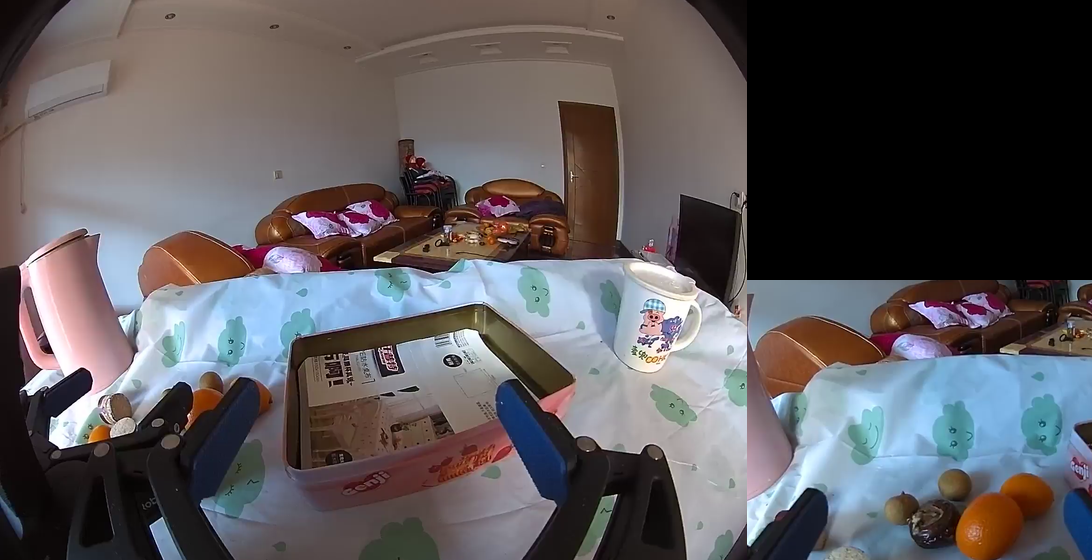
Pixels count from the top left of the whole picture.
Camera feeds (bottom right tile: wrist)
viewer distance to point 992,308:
2.75m
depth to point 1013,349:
1.62m
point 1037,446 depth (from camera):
0.26m
